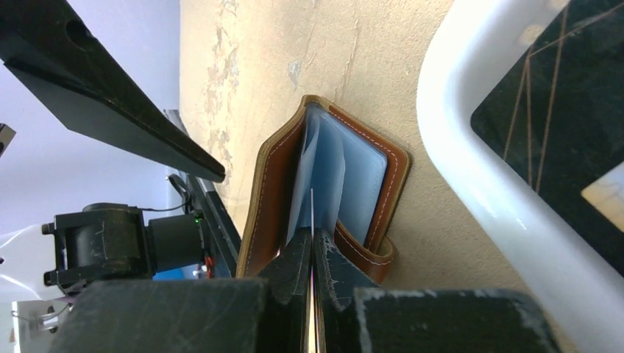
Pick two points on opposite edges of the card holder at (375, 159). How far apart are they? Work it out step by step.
Physical size ≈ 6.0 cm
Opposite edges: (253, 182), (395, 203)
Size in pixels = √((395 - 253)² + (203 - 182)²) = 144 px
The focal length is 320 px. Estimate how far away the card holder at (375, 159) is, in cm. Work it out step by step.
Depth = focal length × physical size / size in pixels = 320 × 6.0 / 144 = 13.3 cm
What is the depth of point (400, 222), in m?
0.136
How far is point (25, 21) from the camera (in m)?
0.089
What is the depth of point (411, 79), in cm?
12.4
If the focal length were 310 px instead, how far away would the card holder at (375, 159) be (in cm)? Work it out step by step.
Depth = focal length × physical size / size in pixels = 310 × 6.0 / 144 = 12.9 cm
